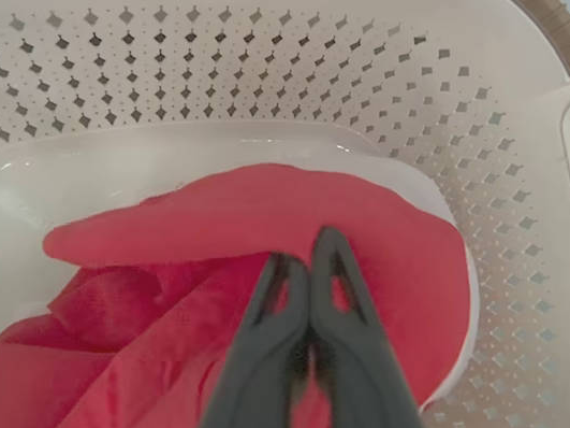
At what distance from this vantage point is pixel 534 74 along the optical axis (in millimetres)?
225

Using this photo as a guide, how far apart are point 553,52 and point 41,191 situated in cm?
26.3

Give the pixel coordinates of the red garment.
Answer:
(242, 205)

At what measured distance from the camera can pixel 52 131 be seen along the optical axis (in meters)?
0.29

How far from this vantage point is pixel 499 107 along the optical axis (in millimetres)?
245

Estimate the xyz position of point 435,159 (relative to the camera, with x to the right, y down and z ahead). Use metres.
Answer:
(0.086, -0.031, 0.293)

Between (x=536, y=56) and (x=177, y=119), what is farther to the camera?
(x=177, y=119)

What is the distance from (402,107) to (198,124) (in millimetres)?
117

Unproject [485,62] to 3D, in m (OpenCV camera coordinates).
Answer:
(0.094, -0.071, 0.234)

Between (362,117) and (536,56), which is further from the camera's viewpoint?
(362,117)

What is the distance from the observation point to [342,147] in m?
0.33

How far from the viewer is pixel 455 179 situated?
0.928ft

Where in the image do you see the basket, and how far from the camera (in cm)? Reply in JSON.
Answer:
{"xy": [157, 68], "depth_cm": 25.8}

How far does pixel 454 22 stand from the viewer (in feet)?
0.73

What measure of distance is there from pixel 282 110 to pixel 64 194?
0.417 ft

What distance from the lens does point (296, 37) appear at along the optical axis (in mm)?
243

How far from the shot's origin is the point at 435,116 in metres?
0.28

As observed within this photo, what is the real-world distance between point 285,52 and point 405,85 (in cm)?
6.5
